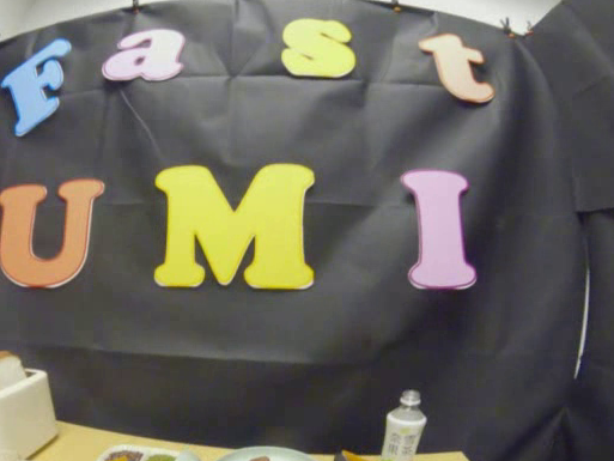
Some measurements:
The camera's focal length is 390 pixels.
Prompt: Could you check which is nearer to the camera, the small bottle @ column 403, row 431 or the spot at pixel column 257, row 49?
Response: The small bottle @ column 403, row 431.

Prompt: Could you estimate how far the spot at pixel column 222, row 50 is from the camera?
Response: About 94.1 cm.

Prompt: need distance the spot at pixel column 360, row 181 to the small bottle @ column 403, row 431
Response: About 61.0 cm.

